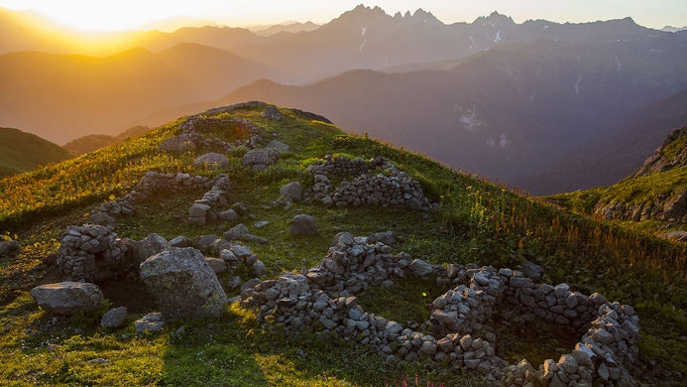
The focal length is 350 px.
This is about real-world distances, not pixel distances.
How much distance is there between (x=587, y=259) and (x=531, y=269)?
2582 mm

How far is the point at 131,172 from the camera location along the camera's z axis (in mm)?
22766

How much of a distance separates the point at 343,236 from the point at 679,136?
195 ft

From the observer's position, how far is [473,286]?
11.2m

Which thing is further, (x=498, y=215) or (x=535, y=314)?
(x=498, y=215)

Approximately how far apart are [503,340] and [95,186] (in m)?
22.7

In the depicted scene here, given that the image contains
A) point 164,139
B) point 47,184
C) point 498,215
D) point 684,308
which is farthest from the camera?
point 164,139

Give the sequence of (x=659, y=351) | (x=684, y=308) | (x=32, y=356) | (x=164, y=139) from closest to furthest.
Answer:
(x=32, y=356)
(x=659, y=351)
(x=684, y=308)
(x=164, y=139)

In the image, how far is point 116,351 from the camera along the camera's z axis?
28.1ft

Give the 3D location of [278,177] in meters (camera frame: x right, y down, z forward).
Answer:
(-4.36, -1.09, 23.50)

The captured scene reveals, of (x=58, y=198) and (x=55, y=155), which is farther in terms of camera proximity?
(x=55, y=155)

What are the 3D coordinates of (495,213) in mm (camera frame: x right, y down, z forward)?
(7185, 963, 16719)

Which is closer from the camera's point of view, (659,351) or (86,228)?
(659,351)

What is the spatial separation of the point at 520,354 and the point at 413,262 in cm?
453

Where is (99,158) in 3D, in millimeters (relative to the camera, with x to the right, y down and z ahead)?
(-18927, -2731, 27391)

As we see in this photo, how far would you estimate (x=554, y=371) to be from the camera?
769cm

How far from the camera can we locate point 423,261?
533 inches

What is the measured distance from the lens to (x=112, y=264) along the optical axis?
43.1 ft

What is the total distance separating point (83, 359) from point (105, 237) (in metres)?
6.35

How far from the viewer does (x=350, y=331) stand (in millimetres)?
9711

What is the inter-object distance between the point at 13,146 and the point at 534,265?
81.2m

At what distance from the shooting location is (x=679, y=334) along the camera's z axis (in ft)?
35.5

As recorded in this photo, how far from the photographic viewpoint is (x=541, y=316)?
11.2 metres
